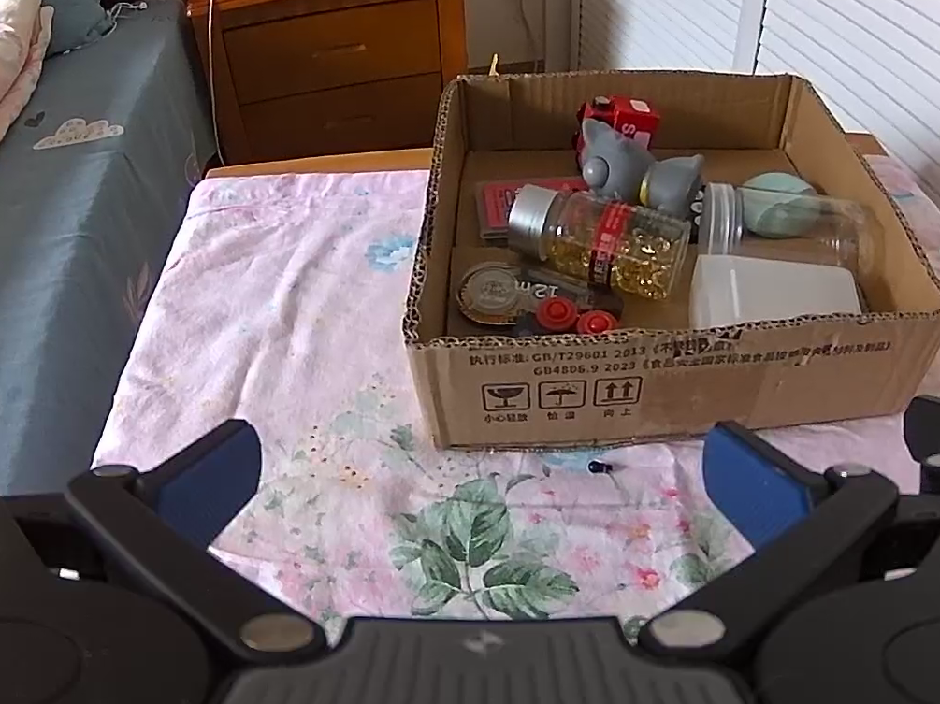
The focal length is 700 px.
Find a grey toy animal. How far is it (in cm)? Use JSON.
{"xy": [622, 168], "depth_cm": 38.2}
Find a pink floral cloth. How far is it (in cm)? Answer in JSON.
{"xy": [274, 311], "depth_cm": 40.2}
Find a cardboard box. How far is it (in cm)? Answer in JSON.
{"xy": [658, 379], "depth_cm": 28.7}
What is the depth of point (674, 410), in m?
0.302
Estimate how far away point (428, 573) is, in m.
0.278
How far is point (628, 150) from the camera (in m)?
0.383
